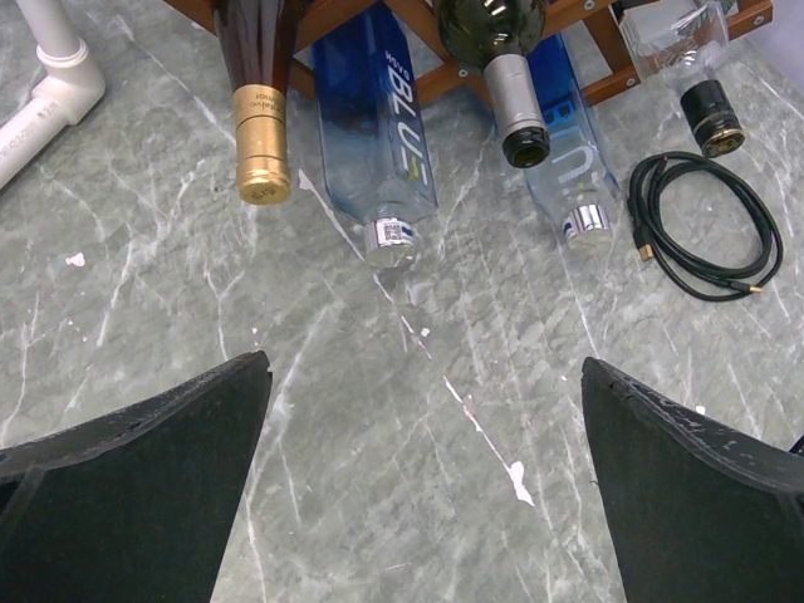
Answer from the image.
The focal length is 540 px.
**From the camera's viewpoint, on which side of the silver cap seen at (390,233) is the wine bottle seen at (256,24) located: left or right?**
left

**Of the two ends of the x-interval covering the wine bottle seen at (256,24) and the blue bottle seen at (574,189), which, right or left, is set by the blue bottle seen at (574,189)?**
right

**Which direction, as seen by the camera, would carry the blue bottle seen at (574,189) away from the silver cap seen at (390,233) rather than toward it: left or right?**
right

